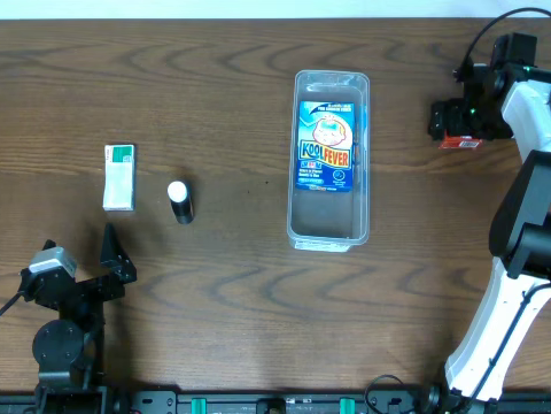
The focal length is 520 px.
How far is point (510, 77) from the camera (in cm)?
70.7
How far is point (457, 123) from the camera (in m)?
0.884
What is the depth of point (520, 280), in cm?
58.9
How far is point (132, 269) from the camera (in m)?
0.733
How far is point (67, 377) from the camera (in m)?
0.575
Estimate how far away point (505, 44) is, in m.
0.793
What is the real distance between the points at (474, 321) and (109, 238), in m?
0.492
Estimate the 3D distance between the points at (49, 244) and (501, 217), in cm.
60.0
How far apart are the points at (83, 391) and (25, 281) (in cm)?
16.9
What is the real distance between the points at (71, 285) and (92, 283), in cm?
3.4
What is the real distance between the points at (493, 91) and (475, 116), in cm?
11.6
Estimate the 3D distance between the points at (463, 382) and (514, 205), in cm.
24.4
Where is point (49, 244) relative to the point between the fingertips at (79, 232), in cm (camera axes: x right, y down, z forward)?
-4.5, 1.7, 0.4
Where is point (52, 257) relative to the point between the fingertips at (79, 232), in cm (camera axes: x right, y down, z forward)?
-4.1, 3.5, 0.3
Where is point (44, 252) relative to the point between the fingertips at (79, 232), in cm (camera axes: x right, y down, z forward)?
-4.6, 2.7, -1.6
